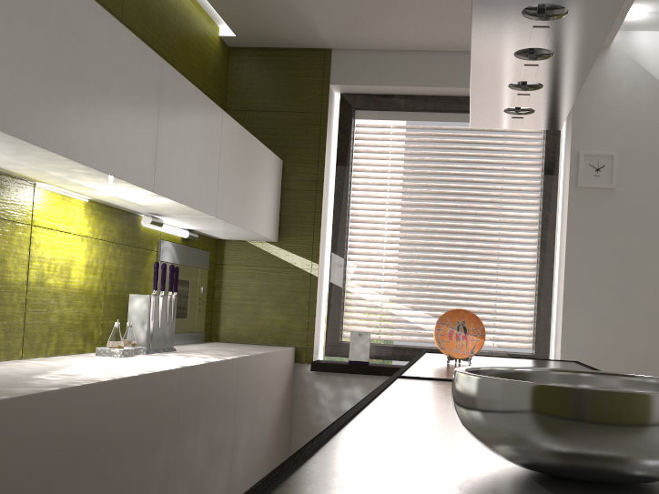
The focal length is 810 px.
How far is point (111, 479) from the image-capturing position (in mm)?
2066

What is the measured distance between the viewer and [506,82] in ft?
7.74

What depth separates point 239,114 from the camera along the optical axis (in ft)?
14.4

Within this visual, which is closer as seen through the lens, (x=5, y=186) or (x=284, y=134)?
(x=5, y=186)

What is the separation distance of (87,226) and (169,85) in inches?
23.5

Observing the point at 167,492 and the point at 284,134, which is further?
the point at 284,134

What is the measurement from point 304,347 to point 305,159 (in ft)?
3.26

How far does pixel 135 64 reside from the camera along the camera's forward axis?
243 centimetres

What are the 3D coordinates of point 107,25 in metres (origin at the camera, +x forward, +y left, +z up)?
(2.25, 0.60, 0.60)

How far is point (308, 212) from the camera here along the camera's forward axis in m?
4.28

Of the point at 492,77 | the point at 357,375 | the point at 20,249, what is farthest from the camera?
the point at 357,375

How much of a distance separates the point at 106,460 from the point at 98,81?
993mm

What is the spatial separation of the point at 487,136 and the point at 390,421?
3334mm

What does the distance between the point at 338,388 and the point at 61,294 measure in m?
1.82

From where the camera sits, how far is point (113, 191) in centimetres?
264

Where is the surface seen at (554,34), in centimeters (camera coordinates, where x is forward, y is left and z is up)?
(194, -54, 51)

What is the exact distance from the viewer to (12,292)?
244cm

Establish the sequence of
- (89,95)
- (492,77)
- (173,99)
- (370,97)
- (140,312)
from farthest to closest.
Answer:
(370,97) > (140,312) > (173,99) > (492,77) > (89,95)

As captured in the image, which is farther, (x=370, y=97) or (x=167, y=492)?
(x=370, y=97)

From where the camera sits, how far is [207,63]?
4076 mm

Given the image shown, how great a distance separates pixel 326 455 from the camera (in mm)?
901

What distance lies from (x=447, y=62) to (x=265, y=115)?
100 cm

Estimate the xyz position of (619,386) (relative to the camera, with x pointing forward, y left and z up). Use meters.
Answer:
(1.00, -0.37, -0.18)
